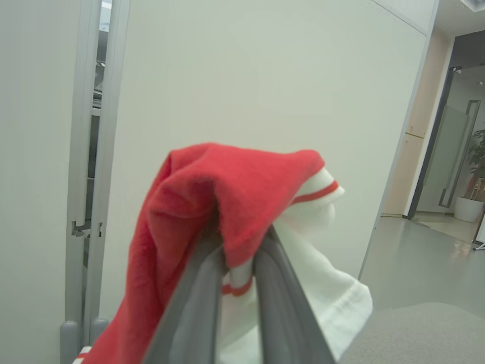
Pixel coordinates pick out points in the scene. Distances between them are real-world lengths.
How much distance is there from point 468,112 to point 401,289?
11.775ft

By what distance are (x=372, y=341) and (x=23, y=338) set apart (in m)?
0.819

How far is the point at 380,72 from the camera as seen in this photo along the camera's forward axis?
0.849 metres

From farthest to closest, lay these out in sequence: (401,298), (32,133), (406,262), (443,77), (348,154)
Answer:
(443,77) → (406,262) → (401,298) → (348,154) → (32,133)

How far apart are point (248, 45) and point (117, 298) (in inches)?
29.47

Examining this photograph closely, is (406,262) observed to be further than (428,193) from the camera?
No

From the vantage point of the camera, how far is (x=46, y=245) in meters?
0.545

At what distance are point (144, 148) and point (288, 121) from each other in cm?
41.5

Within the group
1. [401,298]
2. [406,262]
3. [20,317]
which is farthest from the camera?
[406,262]

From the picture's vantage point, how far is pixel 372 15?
779mm

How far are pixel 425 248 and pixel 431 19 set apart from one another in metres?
2.638

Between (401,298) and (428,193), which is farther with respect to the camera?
(428,193)

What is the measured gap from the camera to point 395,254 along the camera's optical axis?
8.048 ft

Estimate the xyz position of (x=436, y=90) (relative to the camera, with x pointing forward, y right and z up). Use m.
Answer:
(3.574, 2.747, 1.295)

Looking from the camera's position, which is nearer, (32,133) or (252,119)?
(32,133)

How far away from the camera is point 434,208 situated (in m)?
4.067

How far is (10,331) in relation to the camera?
0.547m

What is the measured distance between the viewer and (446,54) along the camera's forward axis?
351.8cm

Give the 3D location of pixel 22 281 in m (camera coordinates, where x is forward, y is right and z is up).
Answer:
(0.537, -0.514, -0.232)

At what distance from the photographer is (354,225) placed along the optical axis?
0.976 m

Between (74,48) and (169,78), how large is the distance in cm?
19.8

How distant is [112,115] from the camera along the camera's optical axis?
54.3 centimetres

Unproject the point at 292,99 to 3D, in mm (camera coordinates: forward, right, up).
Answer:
(728, 144, 240)
